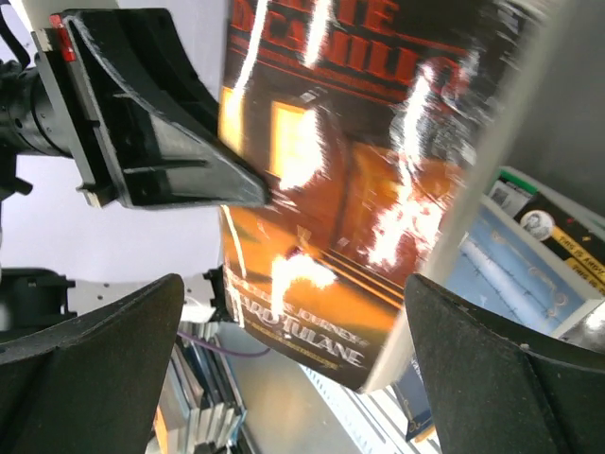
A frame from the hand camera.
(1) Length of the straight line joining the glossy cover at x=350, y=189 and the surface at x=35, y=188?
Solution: 73.2 centimetres
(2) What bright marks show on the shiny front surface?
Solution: White glare streaks
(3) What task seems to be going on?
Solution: Picking up or placing a book
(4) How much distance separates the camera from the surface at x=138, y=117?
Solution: 19.5 centimetres
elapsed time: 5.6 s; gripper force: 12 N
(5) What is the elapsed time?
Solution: The elapsed time is 5.6 s.
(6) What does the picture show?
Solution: A black robot gripper holds a glossy brown and orange book above other books, with more books standing upright at the lower left.
